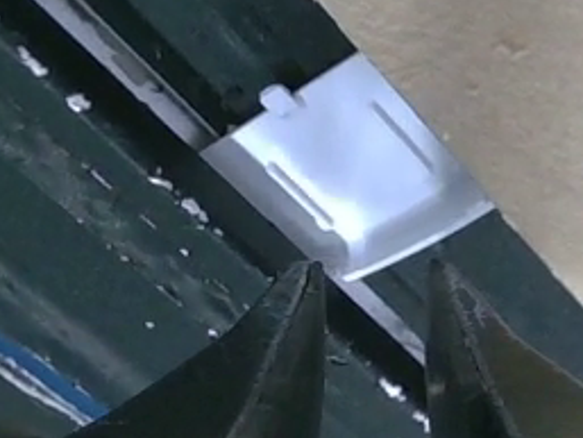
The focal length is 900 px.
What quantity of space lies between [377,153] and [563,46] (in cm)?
4.0

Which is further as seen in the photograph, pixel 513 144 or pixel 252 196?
pixel 252 196

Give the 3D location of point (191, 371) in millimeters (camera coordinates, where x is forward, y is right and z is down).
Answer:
(100, -11, 16)

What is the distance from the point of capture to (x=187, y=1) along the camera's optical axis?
0.146m

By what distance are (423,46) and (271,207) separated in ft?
0.169

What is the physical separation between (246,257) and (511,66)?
0.192 ft

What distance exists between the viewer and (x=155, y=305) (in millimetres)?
168

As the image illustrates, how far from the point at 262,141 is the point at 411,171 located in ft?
0.090

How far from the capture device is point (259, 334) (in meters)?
0.110

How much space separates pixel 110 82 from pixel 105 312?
4.9 cm

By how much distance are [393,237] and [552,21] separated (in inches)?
2.09

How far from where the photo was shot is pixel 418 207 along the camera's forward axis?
5.89 inches

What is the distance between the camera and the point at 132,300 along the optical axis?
16.8 centimetres

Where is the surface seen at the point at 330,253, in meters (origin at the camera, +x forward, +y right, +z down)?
(0.164, 0.007, 0.006)

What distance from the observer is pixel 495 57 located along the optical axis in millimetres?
119

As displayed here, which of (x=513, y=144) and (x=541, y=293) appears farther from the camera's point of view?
(x=541, y=293)

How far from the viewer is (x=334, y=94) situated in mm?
145

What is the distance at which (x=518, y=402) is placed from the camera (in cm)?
8.6

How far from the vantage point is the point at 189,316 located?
0.169m

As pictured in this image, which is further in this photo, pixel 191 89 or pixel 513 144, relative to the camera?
pixel 191 89

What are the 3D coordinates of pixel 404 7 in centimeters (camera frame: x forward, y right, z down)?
(11.8, 1.5, -2.8)
